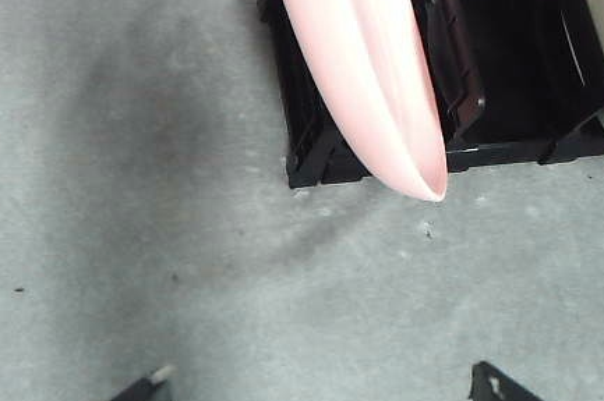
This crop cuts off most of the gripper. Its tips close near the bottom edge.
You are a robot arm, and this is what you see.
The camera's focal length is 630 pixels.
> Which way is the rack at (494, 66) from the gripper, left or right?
Right, judging by the image.
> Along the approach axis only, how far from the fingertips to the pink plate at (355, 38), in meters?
0.118 meters ahead.
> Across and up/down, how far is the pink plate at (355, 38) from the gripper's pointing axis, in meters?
Move 0.010 meters right and 0.058 meters up.
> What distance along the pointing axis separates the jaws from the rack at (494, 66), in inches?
Roughly 12.1 inches.
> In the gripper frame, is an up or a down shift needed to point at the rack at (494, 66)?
Shift up.
